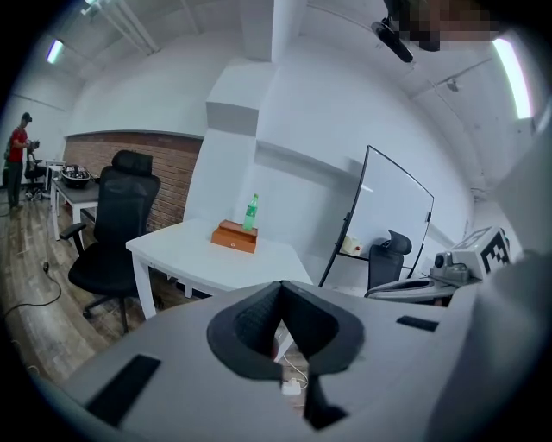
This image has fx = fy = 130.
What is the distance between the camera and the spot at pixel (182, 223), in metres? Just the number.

0.719

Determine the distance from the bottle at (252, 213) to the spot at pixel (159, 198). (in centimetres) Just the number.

108.8

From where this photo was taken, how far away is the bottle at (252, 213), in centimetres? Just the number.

80.1

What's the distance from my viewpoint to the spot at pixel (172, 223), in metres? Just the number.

1.102

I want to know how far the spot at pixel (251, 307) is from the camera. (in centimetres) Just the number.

6.3

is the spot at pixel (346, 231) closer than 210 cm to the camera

Yes.

